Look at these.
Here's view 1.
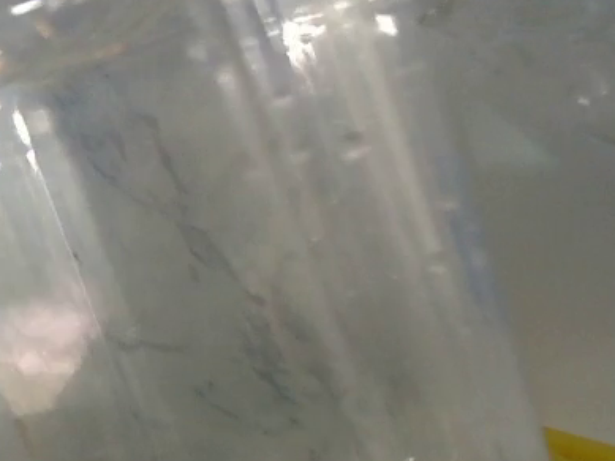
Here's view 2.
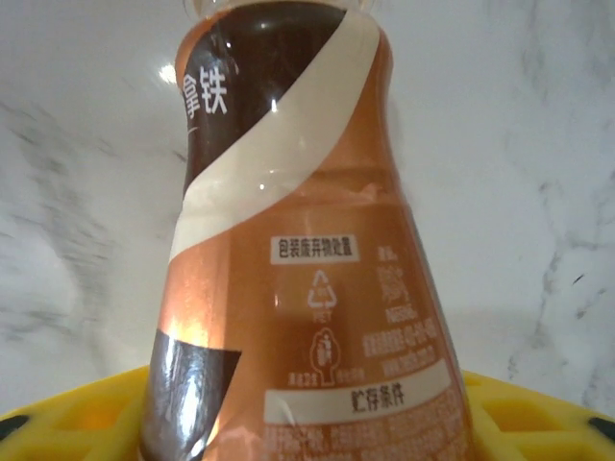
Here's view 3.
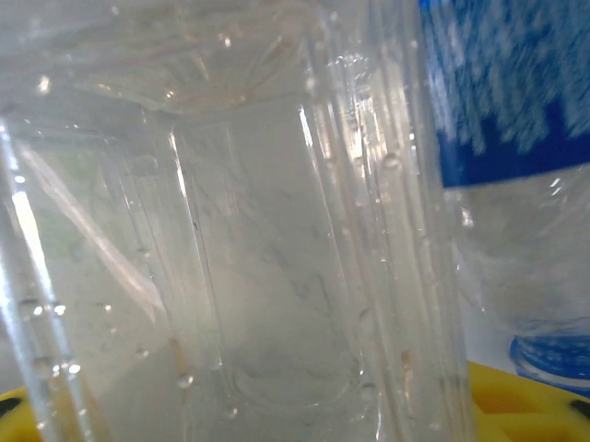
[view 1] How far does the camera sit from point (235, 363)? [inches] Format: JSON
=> {"result_in": 3.8}
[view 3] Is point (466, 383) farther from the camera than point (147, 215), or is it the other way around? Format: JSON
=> {"result": "point (147, 215)"}
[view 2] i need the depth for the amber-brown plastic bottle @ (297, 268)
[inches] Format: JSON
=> {"result_in": 1.9}
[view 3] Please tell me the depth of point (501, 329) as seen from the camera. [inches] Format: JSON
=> {"result_in": 4.8}
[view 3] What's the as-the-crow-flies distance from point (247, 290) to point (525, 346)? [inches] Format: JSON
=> {"result_in": 3.8}
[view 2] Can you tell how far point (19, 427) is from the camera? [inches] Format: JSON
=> {"result_in": 2.4}
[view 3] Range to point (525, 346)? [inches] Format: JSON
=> {"result_in": 4.8}
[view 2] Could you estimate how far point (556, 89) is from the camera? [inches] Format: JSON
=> {"result_in": 4.6}
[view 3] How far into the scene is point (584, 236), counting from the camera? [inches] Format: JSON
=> {"result_in": 4.6}
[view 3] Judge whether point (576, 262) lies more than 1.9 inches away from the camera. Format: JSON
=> {"result": true}
